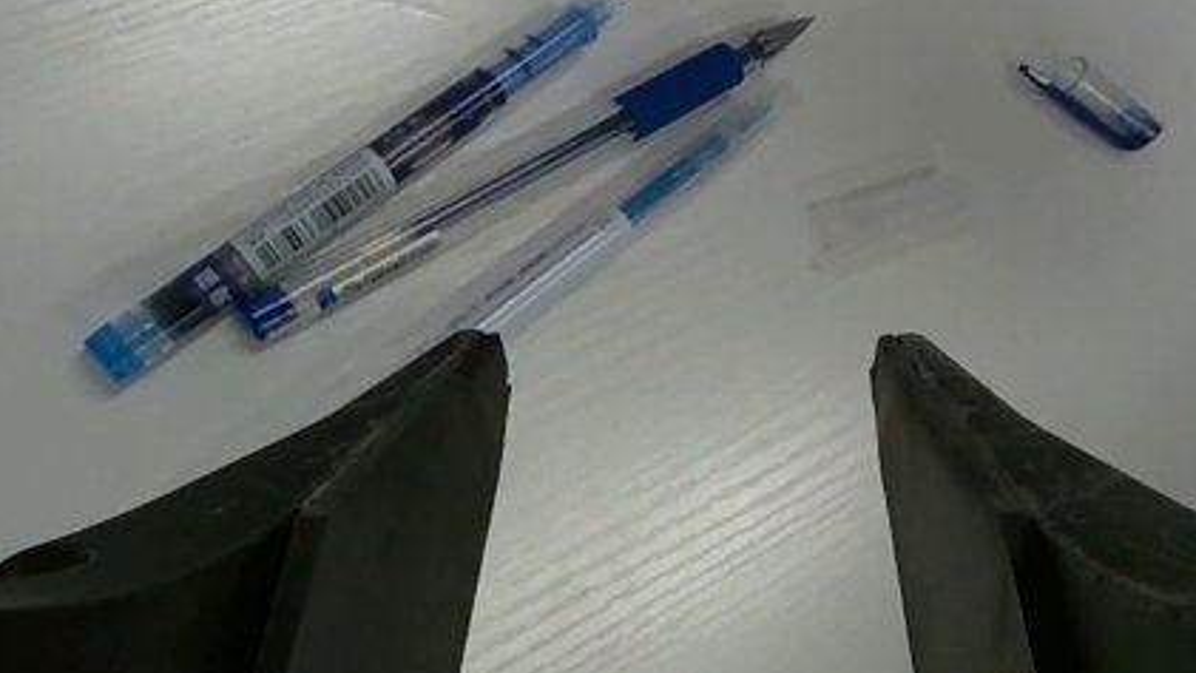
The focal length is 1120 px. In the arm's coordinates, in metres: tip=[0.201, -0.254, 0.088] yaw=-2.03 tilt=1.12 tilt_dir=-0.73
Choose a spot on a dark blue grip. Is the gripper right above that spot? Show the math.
Dark blue grip: at (711, 72)
Going straight down, the gripper lands at: (511, 372)
Error right in the picture ~ 0.040 m
Error up in the picture ~ 0.063 m
Picture right, in the arm's axes = (cos(yaw), sin(yaw)) = (cos(-2.03), sin(-2.03)) = (-0.443, -0.896)
Picture up, in the arm's axes = (-sin(yaw), cos(yaw)) = (0.896, -0.443)
Move = error right * picture right + error up * picture up = 0.040 * (-0.443, -0.896) + 0.063 * (0.896, -0.443) = (0.039, -0.064) m
Goal = tip + move = (0.201, -0.254) + (0.039, -0.064) = (0.240, -0.318) m
Length of the move = sqrt(0.039**2 + (-0.064)**2) = 0.075 m
Lined up (within 0.02 m)? 0.075 >= 0.02, so no
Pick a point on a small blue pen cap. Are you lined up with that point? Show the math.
Small blue pen cap: at (132, 342)
Going straight down, the gripper lands at: (511, 372)
Error right in the picture ~ -0.067 m
Error up in the picture ~ 0.004 m
Picture right, in the arm's axes = (cos(yaw), sin(yaw)) = (cos(-2.03), sin(-2.03)) = (-0.443, -0.896)
Picture up, in the arm's axes = (-sin(yaw), cos(yaw)) = (0.896, -0.443)
Move = error right * picture right + error up * picture up = -0.067 * (-0.443, -0.896) + 0.004 * (0.896, -0.443) = (0.033, 0.058) m
Goal = tip + move = (0.201, -0.254) + (0.033, 0.058) = (0.234, -0.196) m
Length of the move = sqrt(0.033**2 + 0.058**2) = 0.067 m
Lined up (within 0.02 m)? 0.067 >= 0.02, so no
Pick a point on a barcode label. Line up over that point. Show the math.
Barcode label: at (353, 188)
Going straight down, the gripper lands at: (511, 372)
Error right in the picture ~ -0.033 m
Error up in the picture ~ 0.032 m
Picture right, in the arm's axes = (cos(yaw), sin(yaw)) = (cos(-2.03), sin(-2.03)) = (-0.443, -0.896)
Picture up, in the arm's axes = (-sin(yaw), cos(yaw)) = (0.896, -0.443)
Move = error right * picture right + error up * picture up = -0.033 * (-0.443, -0.896) + 0.032 * (0.896, -0.443) = (0.043, 0.015) m
Goal = tip + move = (0.201, -0.254) + (0.043, 0.015) = (0.244, -0.239) m
Length of the move = sqrt(0.043**2 + 0.015**2) = 0.046 m
Lined up to begin with (within 0.02 m)? 0.046 >= 0.02, so no
